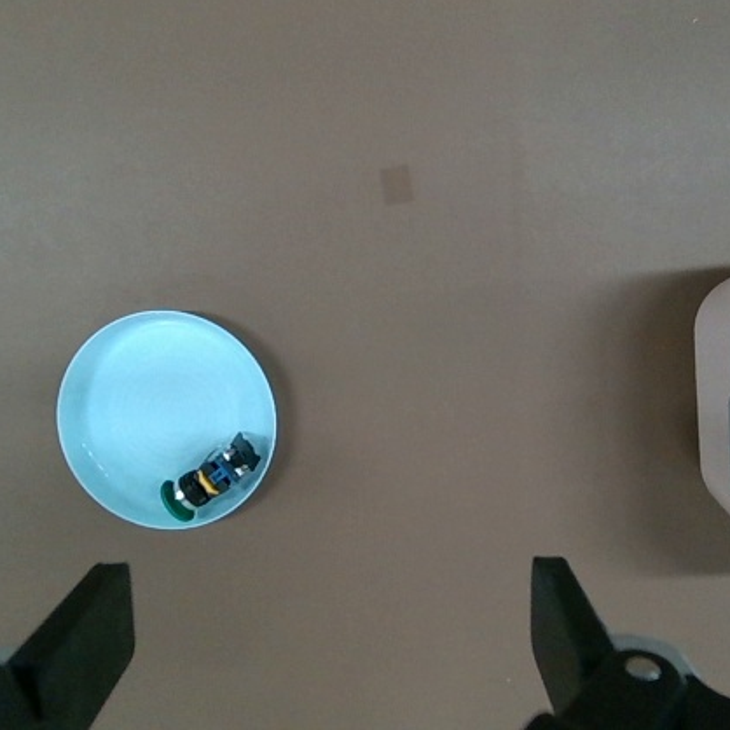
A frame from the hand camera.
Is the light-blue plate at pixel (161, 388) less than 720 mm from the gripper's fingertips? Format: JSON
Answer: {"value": true}
